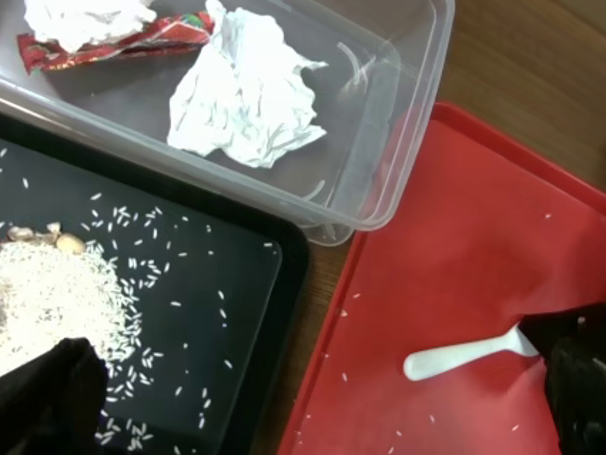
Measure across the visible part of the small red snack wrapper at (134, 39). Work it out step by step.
Physical span ≈ 12.4 cm
Edges: (20, 54), (211, 30)
Span in the image = √((211 - 20)² + (54 - 30)²) = 193 px
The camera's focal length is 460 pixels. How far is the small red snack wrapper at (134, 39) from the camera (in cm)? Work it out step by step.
Distance = focal length × physical span / span in the image = 460 × 12.4 / 193 = 29.6 cm
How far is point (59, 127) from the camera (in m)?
0.31
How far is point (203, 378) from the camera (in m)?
0.33
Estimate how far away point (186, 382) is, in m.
0.32
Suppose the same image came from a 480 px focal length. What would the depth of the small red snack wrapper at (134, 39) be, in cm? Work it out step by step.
Distance = focal length × physical span / span in the image = 480 × 12.4 / 193 = 30.8 cm
